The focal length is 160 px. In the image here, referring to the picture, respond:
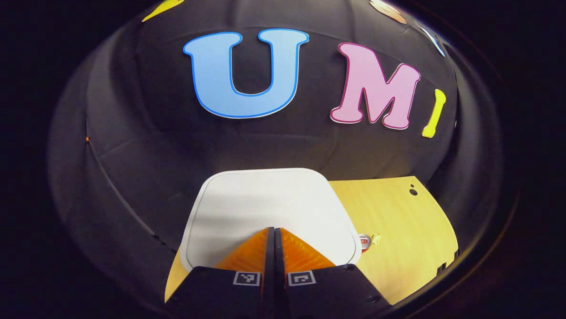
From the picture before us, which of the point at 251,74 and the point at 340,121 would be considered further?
the point at 340,121

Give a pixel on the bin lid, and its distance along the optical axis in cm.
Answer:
(265,201), 20.7 cm

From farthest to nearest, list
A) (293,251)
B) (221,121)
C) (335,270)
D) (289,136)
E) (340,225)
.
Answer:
(289,136) → (221,121) → (340,225) → (293,251) → (335,270)

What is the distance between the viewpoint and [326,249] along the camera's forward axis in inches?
5.37

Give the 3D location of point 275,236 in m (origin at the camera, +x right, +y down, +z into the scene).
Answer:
(-0.006, 0.084, 0.130)

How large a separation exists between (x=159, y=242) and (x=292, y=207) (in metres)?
0.782

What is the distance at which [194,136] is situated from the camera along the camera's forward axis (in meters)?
0.440

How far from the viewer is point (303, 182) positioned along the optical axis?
0.246m

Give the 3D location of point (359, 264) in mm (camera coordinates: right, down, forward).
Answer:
(252, 375, 327)

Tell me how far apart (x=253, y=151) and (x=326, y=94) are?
12.30 inches

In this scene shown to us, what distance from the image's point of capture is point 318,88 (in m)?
0.381

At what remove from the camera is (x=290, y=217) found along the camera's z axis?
0.598 feet

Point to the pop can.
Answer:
(365, 242)

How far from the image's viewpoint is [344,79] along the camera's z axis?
0.362 meters

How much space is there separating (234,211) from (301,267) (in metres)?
0.137

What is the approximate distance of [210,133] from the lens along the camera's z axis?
0.440 metres

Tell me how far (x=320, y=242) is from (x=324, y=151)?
42.6 centimetres

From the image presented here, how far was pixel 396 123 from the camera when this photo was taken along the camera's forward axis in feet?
1.495

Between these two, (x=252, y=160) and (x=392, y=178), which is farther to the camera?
(x=392, y=178)
